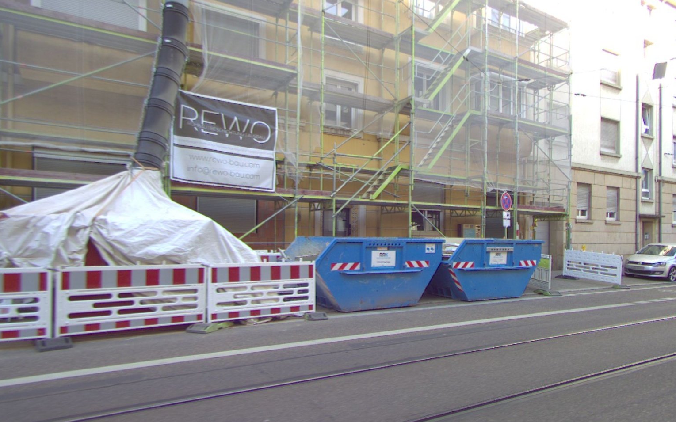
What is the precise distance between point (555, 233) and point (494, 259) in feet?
33.1

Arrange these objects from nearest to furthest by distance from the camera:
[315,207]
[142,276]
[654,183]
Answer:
1. [142,276]
2. [315,207]
3. [654,183]

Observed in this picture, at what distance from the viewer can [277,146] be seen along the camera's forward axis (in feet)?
42.1

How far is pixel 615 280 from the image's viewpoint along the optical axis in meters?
14.4

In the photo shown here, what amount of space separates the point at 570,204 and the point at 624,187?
4.73m

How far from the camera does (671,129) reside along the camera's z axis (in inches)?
977

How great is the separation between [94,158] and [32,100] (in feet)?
5.41

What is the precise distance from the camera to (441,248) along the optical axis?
12265mm

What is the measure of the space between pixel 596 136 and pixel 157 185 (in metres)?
20.7

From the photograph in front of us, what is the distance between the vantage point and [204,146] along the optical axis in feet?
32.5

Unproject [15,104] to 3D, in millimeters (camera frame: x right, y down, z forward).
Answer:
(-7052, -2240, 9821)

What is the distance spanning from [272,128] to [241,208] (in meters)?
2.70

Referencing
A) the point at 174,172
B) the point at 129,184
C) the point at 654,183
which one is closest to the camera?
the point at 129,184

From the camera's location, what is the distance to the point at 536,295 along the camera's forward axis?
11.2 meters

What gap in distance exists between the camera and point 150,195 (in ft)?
24.9

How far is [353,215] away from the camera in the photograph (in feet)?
46.8

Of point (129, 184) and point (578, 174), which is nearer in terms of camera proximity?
point (129, 184)

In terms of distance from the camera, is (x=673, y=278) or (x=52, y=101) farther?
(x=673, y=278)

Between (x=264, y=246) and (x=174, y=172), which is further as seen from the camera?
(x=264, y=246)

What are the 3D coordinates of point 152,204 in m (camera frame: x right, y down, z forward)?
(-3.12, -0.10, 7.39)

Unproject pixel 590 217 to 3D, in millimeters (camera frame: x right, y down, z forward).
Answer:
(12107, 293, 20572)

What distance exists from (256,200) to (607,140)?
18832mm

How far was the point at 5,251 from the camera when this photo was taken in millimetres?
7989
